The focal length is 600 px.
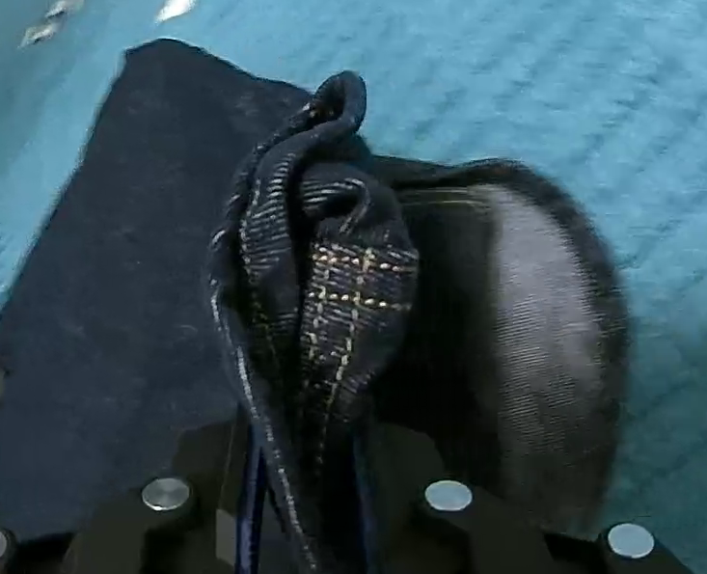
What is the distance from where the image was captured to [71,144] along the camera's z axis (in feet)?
1.409

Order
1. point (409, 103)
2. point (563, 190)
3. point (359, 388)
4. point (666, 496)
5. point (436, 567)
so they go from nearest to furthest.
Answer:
point (436, 567)
point (359, 388)
point (666, 496)
point (563, 190)
point (409, 103)

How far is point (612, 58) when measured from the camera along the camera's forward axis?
178mm

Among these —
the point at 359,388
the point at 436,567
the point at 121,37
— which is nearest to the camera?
the point at 436,567

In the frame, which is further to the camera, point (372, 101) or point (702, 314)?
point (372, 101)

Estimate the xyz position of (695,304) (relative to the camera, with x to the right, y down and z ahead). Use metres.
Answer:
(0.097, 0.007, 0.149)

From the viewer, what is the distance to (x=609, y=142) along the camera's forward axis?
17.5 centimetres

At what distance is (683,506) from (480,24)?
18.4cm

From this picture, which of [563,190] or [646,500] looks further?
[563,190]

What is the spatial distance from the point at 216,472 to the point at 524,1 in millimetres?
201

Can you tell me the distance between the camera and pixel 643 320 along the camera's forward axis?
157 mm

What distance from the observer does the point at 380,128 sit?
0.772 feet

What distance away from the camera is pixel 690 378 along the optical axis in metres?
0.146

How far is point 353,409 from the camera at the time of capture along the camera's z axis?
9.9cm

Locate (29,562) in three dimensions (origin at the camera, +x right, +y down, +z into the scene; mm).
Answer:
(-42, 38, 65)

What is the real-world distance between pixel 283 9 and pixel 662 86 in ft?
0.687

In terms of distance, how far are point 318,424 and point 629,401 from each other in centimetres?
10.2

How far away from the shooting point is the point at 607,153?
174mm

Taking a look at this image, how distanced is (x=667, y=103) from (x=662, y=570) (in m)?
0.150

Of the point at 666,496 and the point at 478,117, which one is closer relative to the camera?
the point at 666,496

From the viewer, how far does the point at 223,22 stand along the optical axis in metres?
0.331

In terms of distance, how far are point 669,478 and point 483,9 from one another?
0.181 metres

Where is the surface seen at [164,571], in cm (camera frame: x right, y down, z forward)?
(-2.3, 3.7, 6.7)
